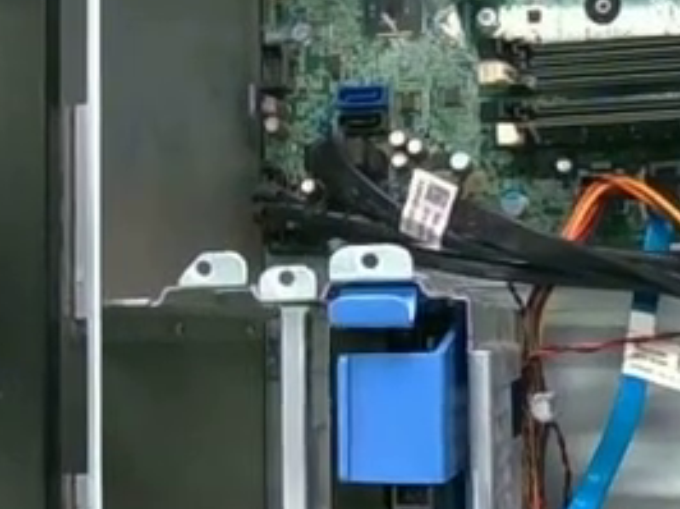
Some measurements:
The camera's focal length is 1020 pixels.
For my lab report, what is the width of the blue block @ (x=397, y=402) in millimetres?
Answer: It measures about 25 mm.
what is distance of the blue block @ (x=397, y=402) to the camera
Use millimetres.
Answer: I'd estimate 206 mm.
